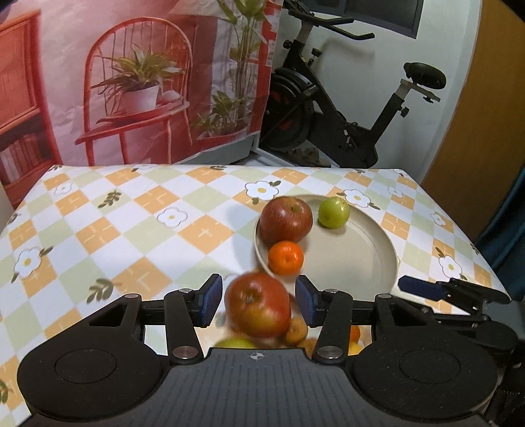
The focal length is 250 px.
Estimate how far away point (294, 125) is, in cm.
127.6
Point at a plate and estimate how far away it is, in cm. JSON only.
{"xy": [354, 258], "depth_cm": 31.4}
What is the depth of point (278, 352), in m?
0.06
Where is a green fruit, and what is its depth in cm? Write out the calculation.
Position in the image: (334, 211)
Opposite edges: (334, 196), (334, 228)
Size in pixels = 228 - 196 = 32 px
Actual size ~ 4.6 cm
Distance from the camera = focal length * actual size / size in pixels = 250 * 4.6 / 32 = 35.9 cm
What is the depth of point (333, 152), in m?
1.24
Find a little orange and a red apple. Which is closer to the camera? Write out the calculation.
Little orange: pixel (285, 255), depth ~ 26.4 cm
Red apple: pixel (256, 300), depth ~ 19.7 cm
Comparison: 19.7 < 26.4
Closer to the camera: red apple
